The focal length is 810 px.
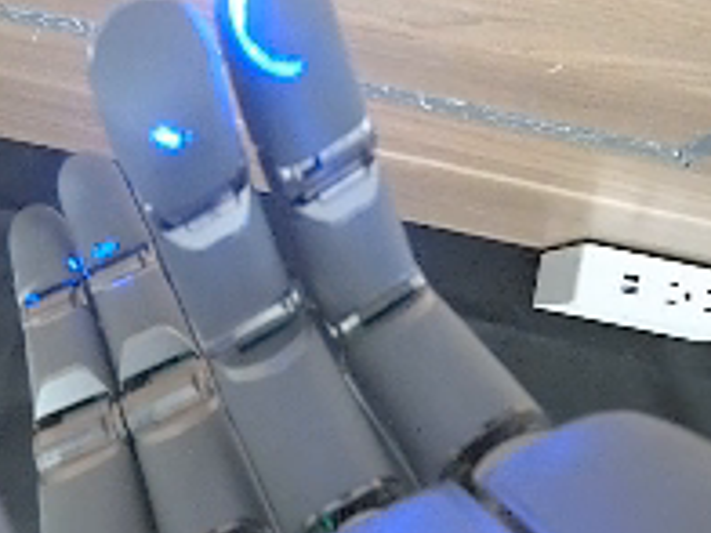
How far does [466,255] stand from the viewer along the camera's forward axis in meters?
0.699

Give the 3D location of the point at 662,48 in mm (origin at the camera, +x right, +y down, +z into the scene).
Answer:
(108, -71, 336)

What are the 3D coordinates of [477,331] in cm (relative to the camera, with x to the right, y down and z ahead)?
(9.3, 5.2, 69.6)

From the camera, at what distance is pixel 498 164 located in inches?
19.84

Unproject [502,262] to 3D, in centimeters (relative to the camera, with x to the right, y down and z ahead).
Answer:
(11.3, 0.1, 70.6)

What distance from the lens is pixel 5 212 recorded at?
60.8cm

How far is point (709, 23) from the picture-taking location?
313 millimetres

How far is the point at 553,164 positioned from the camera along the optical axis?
1.608 feet

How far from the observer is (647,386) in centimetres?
71.7

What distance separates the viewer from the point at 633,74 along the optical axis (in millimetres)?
358

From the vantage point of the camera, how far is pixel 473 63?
369 mm

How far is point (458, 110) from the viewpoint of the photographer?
0.423 metres
